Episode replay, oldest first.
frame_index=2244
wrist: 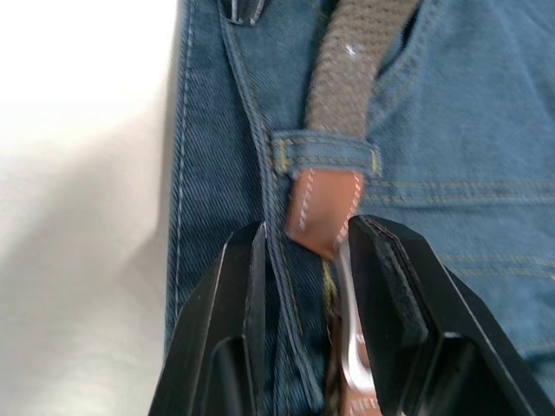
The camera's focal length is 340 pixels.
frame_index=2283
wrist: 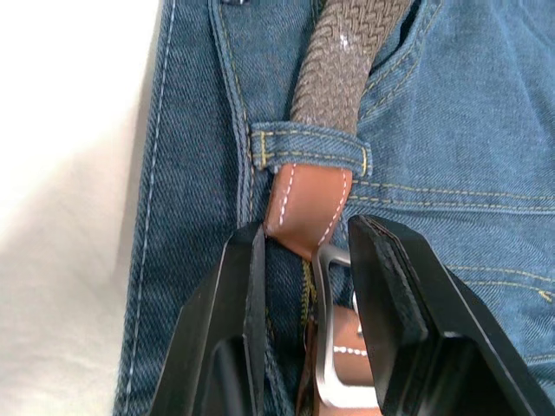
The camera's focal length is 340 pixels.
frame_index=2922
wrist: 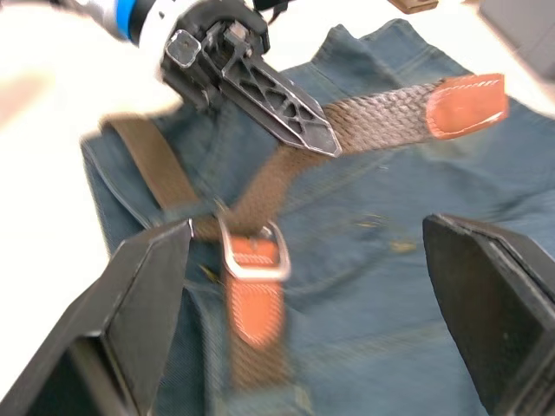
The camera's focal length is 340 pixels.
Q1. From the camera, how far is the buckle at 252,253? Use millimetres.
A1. 196

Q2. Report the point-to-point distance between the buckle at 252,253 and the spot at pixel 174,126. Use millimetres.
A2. 143

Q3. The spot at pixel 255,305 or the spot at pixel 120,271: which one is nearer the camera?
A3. spot at pixel 120,271

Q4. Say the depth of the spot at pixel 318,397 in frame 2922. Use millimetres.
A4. 189

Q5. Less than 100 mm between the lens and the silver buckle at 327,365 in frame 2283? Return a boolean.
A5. True

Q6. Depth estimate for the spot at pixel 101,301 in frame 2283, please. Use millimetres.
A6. 89

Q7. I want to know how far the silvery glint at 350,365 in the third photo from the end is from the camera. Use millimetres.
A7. 90

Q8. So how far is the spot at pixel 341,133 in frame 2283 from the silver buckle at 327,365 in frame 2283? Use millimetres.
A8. 67

